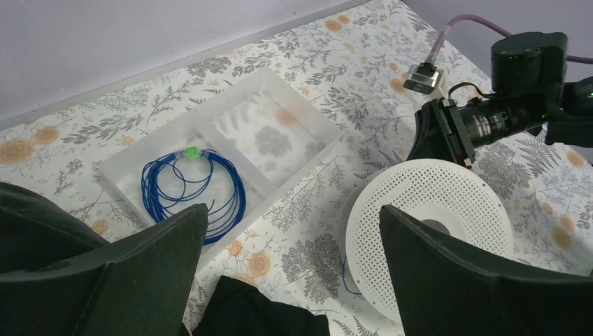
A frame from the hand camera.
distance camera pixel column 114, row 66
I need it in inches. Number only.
18.5

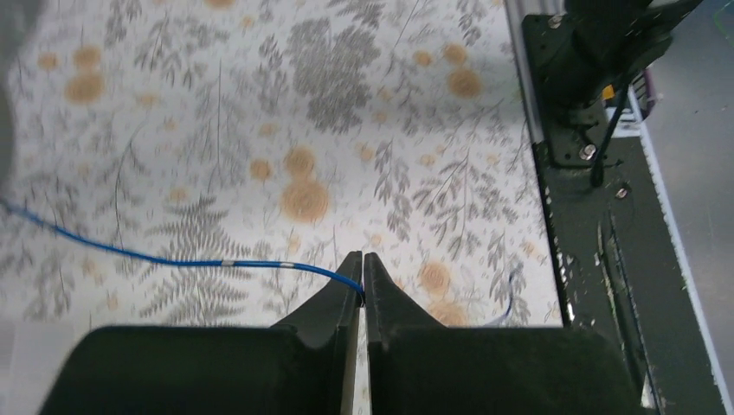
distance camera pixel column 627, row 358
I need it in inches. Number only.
13.0

